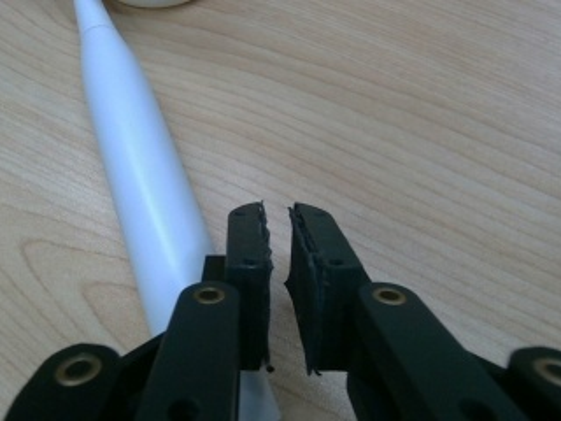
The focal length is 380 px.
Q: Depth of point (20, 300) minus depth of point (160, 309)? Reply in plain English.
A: The depth gap between point (160, 309) and the farther point (20, 300) is 25mm.
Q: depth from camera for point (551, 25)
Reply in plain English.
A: Point (551, 25) lies at roughly 179mm from the camera.
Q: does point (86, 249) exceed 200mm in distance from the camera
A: Nope
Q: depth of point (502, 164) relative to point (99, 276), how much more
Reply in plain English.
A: From the camera, point (502, 164) is more distant than point (99, 276) by 27mm.
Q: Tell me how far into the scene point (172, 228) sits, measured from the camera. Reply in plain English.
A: The range from the camera to point (172, 228) is 116mm.
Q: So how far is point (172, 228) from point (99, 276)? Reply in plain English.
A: Point (172, 228) and point (99, 276) are 32mm apart.
